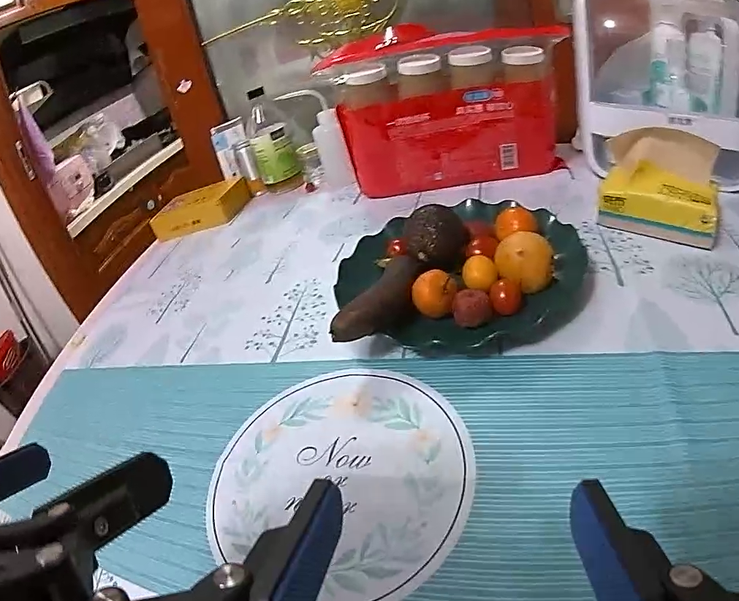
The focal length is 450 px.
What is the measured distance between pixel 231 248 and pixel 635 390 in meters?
0.573

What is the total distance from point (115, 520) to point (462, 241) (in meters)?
0.380

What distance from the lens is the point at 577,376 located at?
300 millimetres

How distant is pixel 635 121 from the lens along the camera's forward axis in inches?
17.74

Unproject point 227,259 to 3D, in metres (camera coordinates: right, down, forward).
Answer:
(-0.207, -0.064, 0.628)

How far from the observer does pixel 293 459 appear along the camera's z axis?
316 millimetres

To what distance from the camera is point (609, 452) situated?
0.800 ft

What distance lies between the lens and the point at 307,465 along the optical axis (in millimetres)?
308

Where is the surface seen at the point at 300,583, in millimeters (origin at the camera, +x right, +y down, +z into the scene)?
(-16, 55, 76)

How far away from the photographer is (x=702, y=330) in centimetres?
29.5

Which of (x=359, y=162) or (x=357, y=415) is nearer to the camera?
(x=357, y=415)

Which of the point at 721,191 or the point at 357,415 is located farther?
the point at 721,191

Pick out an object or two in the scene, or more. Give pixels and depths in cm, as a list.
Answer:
- avocado (434,237): 41.3 cm
- big yellow citrus (525,261): 36.0 cm
- dark green plate (563,276): 37.2 cm
- blackened banana (374,303): 35.4 cm

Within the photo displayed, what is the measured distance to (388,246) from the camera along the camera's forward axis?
0.491 m

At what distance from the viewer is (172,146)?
179.0 centimetres

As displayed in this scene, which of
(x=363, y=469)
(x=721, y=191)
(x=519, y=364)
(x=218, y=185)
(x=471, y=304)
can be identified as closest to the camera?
(x=363, y=469)

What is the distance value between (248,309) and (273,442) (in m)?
0.203

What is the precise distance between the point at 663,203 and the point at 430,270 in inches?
10.02
